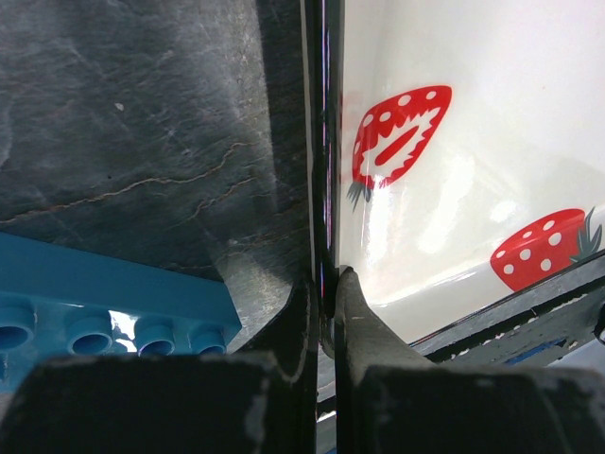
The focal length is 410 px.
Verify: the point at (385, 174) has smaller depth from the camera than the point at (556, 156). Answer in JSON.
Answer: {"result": true}
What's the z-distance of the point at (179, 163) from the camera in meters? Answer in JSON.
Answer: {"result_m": 0.103}
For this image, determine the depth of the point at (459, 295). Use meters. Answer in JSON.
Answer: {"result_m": 0.204}
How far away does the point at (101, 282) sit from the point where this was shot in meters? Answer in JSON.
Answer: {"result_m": 0.103}
